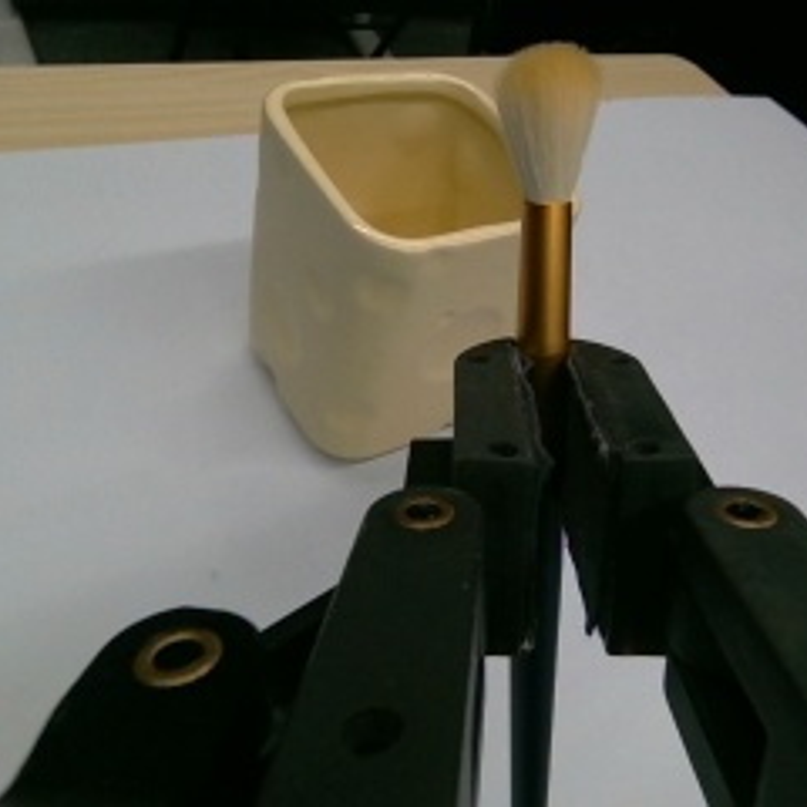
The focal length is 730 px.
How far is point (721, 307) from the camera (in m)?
0.405
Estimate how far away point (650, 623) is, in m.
0.085
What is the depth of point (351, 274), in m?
0.200
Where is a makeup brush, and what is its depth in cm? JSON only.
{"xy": [546, 92], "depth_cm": 9.1}
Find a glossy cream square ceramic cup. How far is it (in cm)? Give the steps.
Position in the image: (388, 183)
Endpoints: (376, 453), (392, 77)
Apparent span = sqrt((392 - 376)^2 + (453 - 77)^2) = 376 px
True span ≈ 12.9 cm
Depth = focal length * true span / apparent span = 730 * 12.9 / 376 = 25.0 cm
